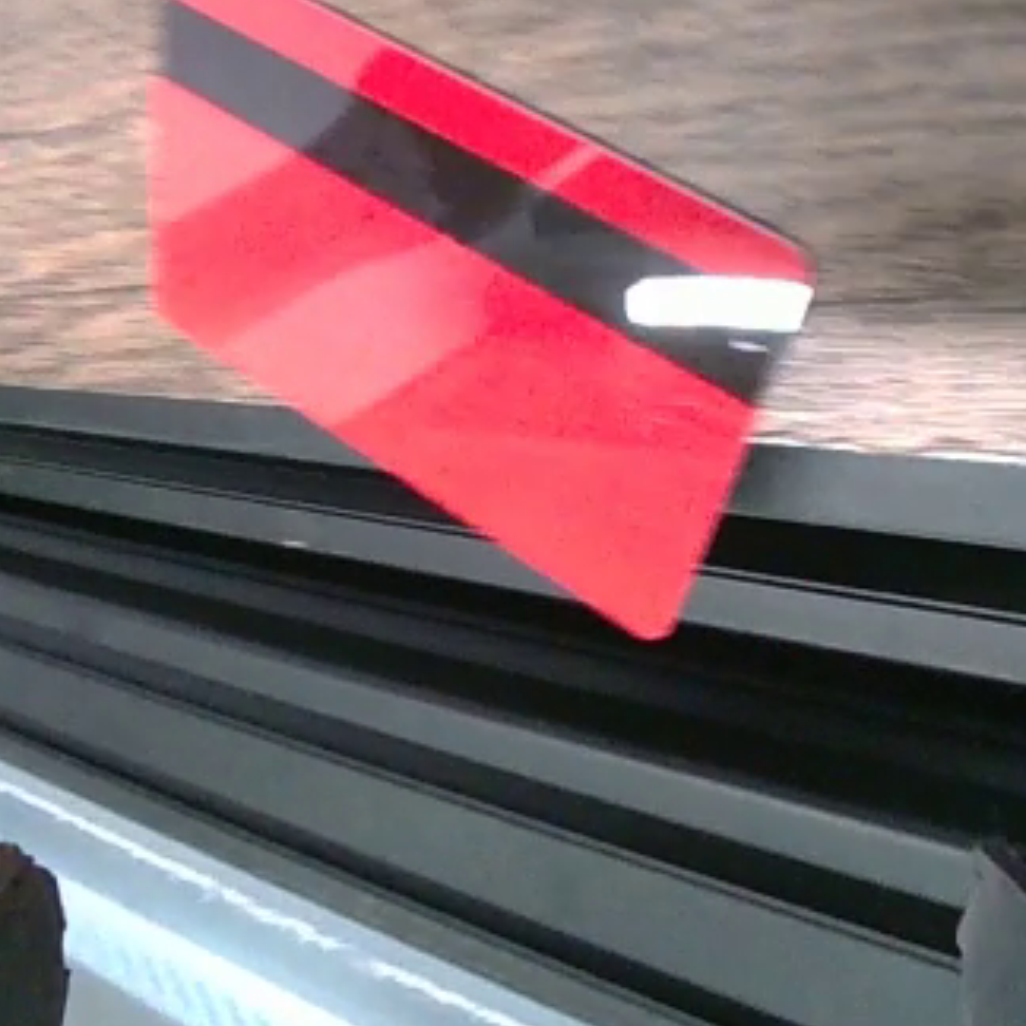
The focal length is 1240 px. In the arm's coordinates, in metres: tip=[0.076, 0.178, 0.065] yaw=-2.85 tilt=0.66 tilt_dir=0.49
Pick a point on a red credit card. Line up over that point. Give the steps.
Red credit card: pixel (539, 330)
Going straight down, the gripper lands at: (882, 520)
Error right in the picture: about -0.034 m
Error up in the picture: about 0.021 m
Picture right, in the arm's axes = (cos(yaw), sin(yaw)) = (cos(-2.85), sin(-2.85)) = (-0.958, -0.287)
Picture up, in the arm's axes = (-sin(yaw), cos(yaw)) = (0.287, -0.958)
Move = error right * picture right + error up * picture up = -0.034 * (-0.958, -0.287) + 0.021 * (0.287, -0.958) = (0.039, -0.010) m
New position = tip + move = (0.076, 0.178) + (0.039, -0.010) = (0.115, 0.168) m
Distance to move = sqrt(0.039^2 + (-0.010)^2) = 0.040 m
Lined up before moving (within 0.02 m)? 0.040 >= 0.02, so no
